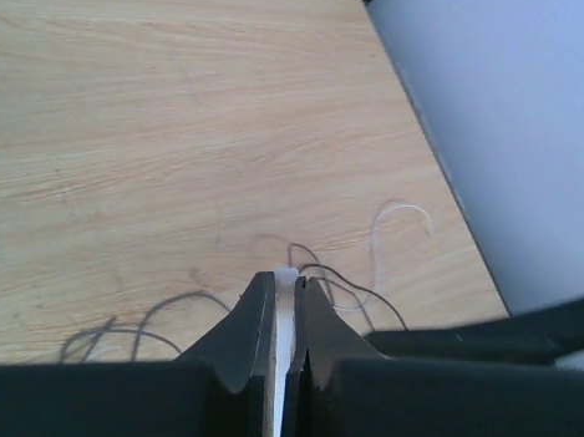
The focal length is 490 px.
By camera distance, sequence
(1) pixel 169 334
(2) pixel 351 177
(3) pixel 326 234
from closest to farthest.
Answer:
(1) pixel 169 334 → (3) pixel 326 234 → (2) pixel 351 177

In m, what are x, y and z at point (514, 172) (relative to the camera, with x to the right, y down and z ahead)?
(0.334, -0.069, 0.733)

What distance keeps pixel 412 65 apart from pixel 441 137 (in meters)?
0.13

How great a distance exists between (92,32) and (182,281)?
0.27m

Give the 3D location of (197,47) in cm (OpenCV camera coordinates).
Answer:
(-10.9, -19.6, 56.4)

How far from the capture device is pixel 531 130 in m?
0.70

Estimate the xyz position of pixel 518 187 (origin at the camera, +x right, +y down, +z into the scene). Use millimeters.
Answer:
(341, -47, 735)

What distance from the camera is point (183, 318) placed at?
0.44 meters

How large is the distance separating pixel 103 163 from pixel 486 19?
578 millimetres

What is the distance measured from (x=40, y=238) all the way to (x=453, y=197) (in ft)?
1.88

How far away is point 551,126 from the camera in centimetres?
68.2

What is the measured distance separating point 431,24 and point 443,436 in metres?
0.84

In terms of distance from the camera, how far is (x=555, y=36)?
651mm

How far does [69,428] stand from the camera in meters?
0.03

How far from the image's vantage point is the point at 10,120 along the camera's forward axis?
1.368 feet

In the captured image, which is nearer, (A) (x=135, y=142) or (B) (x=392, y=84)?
(A) (x=135, y=142)

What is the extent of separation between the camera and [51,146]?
0.43 metres

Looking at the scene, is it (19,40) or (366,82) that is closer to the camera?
(19,40)

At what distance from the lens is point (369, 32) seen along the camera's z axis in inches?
30.33

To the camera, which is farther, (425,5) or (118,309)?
(425,5)

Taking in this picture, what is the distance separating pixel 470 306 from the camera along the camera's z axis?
26.38 inches

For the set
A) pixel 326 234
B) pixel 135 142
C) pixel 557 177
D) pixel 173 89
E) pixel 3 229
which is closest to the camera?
pixel 3 229

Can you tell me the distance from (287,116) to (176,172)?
0.18m
